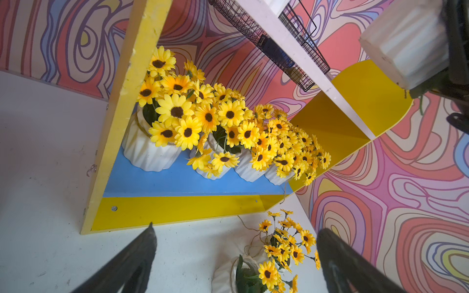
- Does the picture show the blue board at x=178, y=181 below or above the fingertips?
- In the picture, the blue board at x=178, y=181 is above the fingertips.
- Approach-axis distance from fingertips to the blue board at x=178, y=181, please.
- 0.175 m ahead.
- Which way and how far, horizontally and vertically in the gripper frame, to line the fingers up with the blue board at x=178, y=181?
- The gripper should go 0.104 m to the left and 0.104 m down.
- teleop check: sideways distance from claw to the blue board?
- About 0.104 m to the left.
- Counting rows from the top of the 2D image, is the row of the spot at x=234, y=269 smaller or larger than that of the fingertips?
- The row number is larger for the spot at x=234, y=269.
